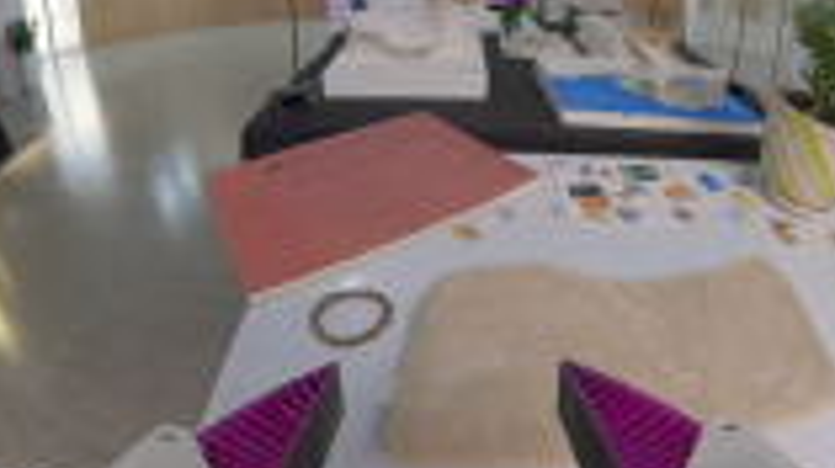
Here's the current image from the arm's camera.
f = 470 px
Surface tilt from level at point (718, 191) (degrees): 2°
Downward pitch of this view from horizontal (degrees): 36°
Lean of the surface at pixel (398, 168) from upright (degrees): 87°
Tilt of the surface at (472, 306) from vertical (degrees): 87°
